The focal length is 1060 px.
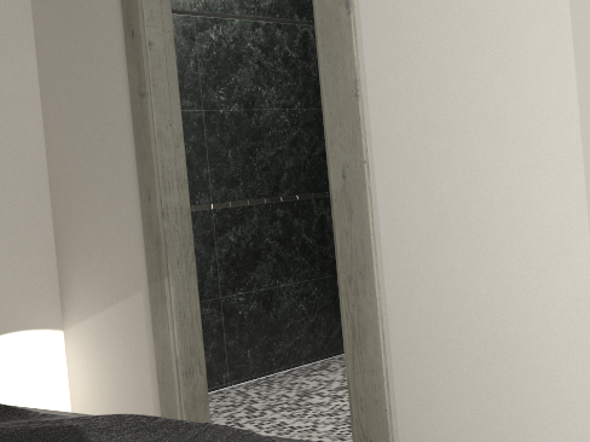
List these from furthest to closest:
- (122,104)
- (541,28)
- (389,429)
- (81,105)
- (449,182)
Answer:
(81,105)
(122,104)
(389,429)
(449,182)
(541,28)

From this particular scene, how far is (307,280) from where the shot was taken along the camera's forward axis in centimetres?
676

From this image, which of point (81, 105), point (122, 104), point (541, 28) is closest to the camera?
point (541, 28)

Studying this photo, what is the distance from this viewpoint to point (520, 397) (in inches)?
124

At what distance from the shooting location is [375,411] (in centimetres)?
352

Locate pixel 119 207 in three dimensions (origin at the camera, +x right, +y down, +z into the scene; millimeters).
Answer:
(-793, -63, 4806)

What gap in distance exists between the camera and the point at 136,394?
4.84m

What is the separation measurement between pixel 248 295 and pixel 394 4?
3.30 metres

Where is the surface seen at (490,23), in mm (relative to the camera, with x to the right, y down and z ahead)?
(578, -584, 3094)

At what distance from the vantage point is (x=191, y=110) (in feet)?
20.0

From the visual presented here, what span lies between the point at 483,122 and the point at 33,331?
293cm

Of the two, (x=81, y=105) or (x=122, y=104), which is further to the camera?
(x=81, y=105)

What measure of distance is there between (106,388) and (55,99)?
4.68ft

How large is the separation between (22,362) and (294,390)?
60.0 inches

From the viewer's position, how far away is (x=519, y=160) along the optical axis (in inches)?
121

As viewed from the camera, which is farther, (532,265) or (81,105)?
(81,105)

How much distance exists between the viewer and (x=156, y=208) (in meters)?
4.52

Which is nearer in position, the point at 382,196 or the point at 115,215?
the point at 382,196

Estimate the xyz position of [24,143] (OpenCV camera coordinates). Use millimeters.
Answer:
(-1331, -385, 5262)

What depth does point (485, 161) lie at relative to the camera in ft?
10.3

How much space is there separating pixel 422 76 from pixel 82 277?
2.47 metres

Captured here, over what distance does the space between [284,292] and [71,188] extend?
1.86 meters

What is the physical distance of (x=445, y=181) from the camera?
10.7ft
